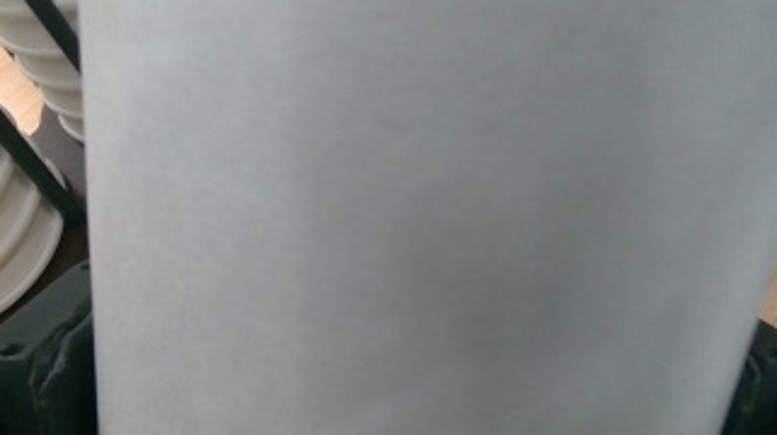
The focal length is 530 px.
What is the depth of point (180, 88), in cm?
4.5
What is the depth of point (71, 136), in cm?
21.6
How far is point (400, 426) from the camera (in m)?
0.051
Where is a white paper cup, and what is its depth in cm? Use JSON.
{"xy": [427, 238], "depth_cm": 4.5}
